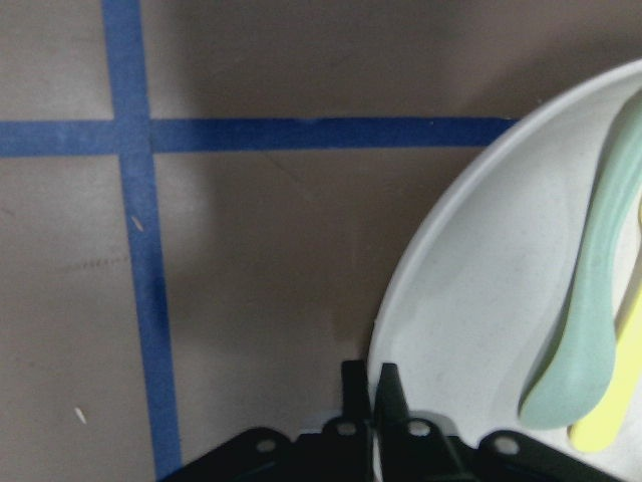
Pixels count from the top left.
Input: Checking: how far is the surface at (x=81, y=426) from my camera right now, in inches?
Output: 6.9 inches from the camera.
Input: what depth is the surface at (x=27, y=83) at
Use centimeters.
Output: The depth is 13.4 centimeters.
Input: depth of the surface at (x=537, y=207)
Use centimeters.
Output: The surface at (x=537, y=207) sits about 16.6 centimeters away.
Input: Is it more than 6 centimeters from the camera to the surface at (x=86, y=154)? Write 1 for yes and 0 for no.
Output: 1
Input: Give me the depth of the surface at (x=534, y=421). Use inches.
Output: About 8.1 inches from the camera.
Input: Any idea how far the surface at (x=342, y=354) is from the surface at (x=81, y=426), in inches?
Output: Straight line: 4.0 inches.
